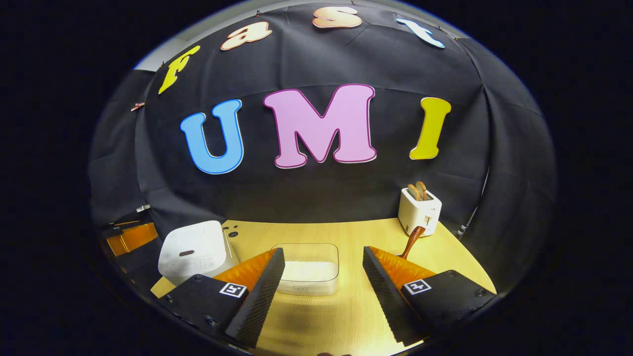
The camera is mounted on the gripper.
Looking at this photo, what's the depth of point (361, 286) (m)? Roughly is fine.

0.36

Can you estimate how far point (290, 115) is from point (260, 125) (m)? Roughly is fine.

0.11

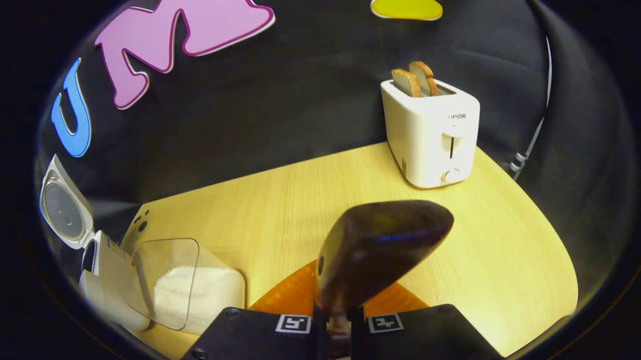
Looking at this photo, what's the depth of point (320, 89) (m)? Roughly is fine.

0.34

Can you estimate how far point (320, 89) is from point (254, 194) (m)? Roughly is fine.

0.29

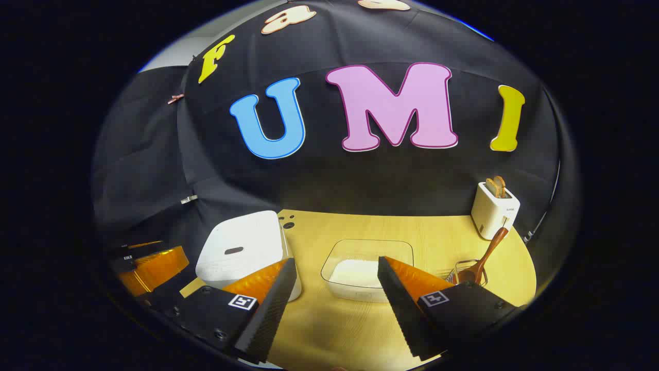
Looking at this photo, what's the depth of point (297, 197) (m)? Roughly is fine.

0.73

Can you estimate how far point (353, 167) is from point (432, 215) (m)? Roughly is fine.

0.40

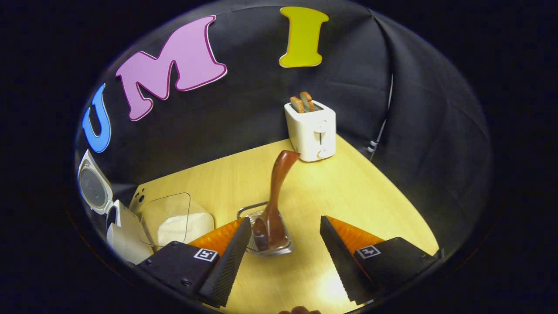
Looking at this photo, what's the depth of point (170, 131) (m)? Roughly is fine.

0.37

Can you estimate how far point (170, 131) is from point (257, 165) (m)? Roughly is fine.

0.35

